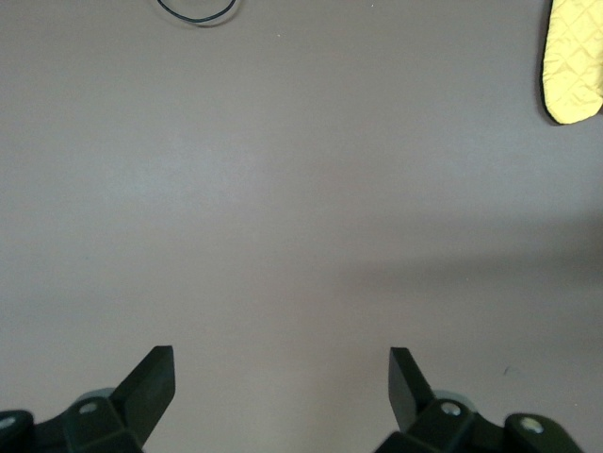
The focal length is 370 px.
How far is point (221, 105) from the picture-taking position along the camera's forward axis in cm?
59.2

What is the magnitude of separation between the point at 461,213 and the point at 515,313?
0.654ft

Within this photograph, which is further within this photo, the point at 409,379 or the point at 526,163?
the point at 526,163

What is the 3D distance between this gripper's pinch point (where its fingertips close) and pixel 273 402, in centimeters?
53.5

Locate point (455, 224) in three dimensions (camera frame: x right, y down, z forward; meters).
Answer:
(0.252, -0.011, 0.607)

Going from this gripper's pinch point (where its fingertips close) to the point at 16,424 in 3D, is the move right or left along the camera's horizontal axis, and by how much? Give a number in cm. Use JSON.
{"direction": "left", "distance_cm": 6.7}

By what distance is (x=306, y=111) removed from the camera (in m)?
0.592

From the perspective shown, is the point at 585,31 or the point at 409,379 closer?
the point at 409,379

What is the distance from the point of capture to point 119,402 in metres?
0.115

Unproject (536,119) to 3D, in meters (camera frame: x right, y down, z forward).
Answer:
(0.379, -0.181, 0.591)

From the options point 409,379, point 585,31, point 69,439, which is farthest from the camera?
point 585,31

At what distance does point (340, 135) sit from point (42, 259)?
546mm

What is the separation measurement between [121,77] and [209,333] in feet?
1.470

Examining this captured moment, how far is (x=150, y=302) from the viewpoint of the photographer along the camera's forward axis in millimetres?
624

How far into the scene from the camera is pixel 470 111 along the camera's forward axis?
1.937 feet

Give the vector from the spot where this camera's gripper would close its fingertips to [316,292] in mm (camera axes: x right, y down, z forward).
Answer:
(30, 42, 455)

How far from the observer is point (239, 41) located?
1.912 ft

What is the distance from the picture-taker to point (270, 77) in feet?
1.928

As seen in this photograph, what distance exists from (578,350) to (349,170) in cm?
50.7

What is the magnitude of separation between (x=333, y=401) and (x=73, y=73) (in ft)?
2.306

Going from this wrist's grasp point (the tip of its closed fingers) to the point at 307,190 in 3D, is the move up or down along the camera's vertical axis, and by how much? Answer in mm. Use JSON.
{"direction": "up", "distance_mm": 129}

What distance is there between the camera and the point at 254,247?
2.012 feet

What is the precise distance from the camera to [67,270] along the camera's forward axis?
0.620 metres

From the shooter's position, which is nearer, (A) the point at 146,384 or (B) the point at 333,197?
(A) the point at 146,384

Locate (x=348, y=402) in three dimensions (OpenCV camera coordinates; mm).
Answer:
(77, 302, 639)

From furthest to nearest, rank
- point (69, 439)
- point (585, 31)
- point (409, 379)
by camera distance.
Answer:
point (585, 31) → point (409, 379) → point (69, 439)

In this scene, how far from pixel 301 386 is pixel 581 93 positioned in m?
0.664
